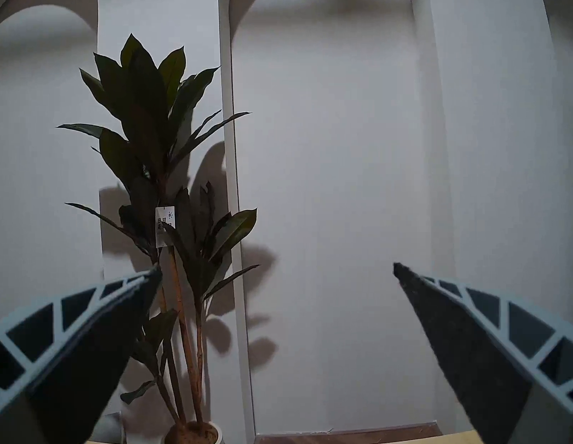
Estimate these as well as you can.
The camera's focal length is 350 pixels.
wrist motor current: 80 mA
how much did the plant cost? i can't tell its price from a photo.
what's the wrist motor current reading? 80 mA
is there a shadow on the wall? yes, there is.
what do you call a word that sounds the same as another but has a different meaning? a homophone
The potted plant located at column 159, row 172 further away than the spot at column 14, row 39? Return a boolean. false
Along the viewing direction, how far away is the spot at column 49, row 319? Round it. 8 cm
Give me the depth of the spot at column 506, row 168. Round it. 119 cm
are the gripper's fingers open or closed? they're open, with a wide gap between them.
